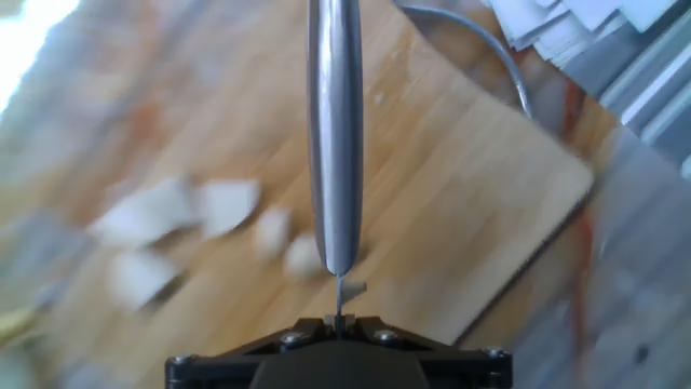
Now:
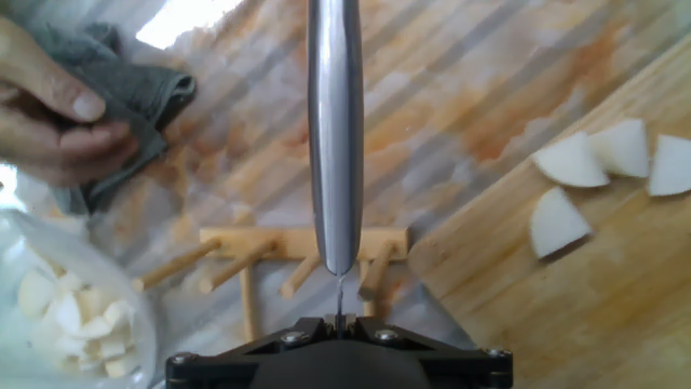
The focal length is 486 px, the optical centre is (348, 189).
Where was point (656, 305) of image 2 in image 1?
[257, 321]
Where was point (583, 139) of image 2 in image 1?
[135, 201]
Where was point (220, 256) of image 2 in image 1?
out of view
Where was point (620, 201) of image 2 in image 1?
[196, 242]
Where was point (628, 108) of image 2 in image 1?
[175, 161]
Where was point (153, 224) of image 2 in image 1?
out of view
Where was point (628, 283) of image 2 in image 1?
[229, 309]
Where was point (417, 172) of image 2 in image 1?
[28, 256]
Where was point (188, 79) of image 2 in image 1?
out of view
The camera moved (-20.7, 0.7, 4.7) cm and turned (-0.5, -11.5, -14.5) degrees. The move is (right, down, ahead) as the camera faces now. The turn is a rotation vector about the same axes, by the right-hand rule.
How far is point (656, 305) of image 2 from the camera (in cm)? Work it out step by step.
In image 1: (257, 321)
Lens distortion: small
Corrected for the turn = (257, 321) rotated by (0.5, 11.5, 14.5) degrees = (326, 299)
Disparity in x = 326 - 656 = -330 px
Pixels from centre = 326 - 348 = -22 px
Depth = (focal length · move right - pixels from centre · move ahead) / disparity = (486 · (-20.7) - (-22) · 4.7) / (-330) = (-10060.2 - (-103.4)) / (-330) = -9956.8 / (-330) = 30.2 cm
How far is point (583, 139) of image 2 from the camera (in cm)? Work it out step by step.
In image 1: (135, 201)
Lens distortion: small
Corrected for the turn = (135, 201) rotated by (0.5, 11.5, 14.5) degrees = (246, 158)
Disparity in x = 246 - 583 = -337 px
Pixels from centre = 246 - 348 = -102 px
Depth = (focal length · move right - pixels from centre · move ahead) / disparity = (486 · (-20.7) - (-102) · 4.7) / (-337) = (-10060.2 - (-479.4)) / (-337) = -9580.8 / (-337) = 28.4 cm
